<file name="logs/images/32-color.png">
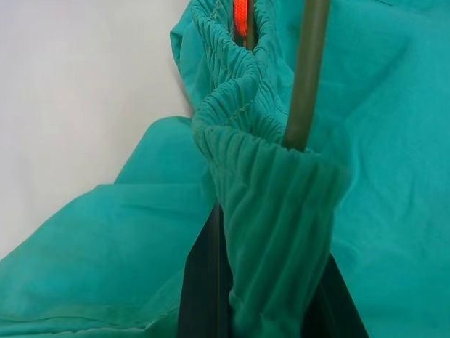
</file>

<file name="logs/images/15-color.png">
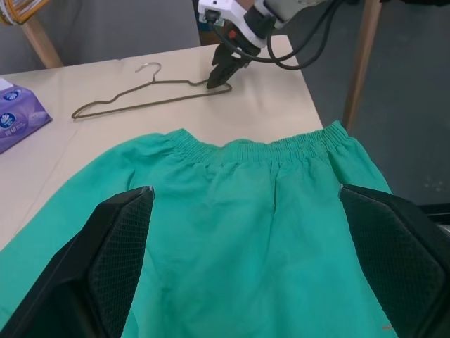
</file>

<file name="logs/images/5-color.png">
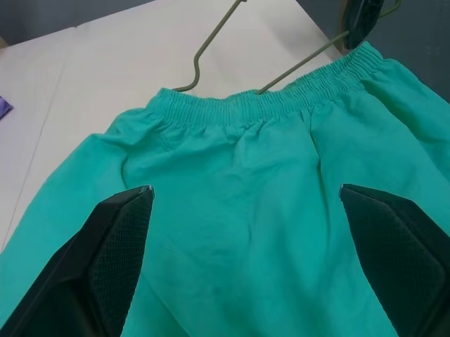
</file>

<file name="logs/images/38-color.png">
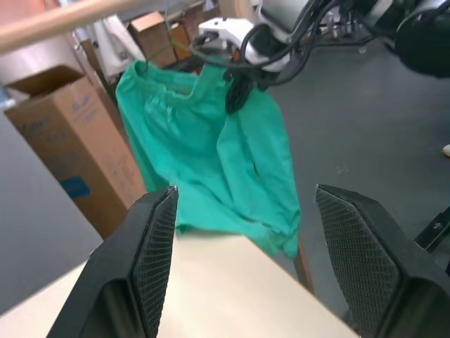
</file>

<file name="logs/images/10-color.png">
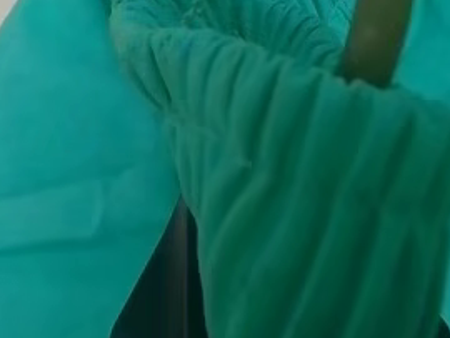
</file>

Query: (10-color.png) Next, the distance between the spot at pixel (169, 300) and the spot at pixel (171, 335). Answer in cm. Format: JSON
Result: {"estimate_cm": 0.4}
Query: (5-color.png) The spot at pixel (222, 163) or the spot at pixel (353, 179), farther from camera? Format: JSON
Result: {"estimate": "spot at pixel (222, 163)"}
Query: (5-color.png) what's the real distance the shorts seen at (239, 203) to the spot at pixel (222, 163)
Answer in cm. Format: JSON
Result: {"estimate_cm": 4.1}
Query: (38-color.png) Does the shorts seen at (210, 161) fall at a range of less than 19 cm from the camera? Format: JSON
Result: {"estimate": false}
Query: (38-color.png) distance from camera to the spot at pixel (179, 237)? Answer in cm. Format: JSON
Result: {"estimate_cm": 41.3}
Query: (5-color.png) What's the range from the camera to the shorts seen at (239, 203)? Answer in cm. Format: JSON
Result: {"estimate_cm": 20.9}
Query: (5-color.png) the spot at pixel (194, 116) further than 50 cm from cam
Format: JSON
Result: {"estimate": false}
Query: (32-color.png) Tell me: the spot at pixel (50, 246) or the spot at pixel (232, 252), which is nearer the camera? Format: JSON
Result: {"estimate": "spot at pixel (232, 252)"}
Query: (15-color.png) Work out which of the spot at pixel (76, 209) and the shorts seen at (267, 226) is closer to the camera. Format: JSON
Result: {"estimate": "shorts seen at (267, 226)"}
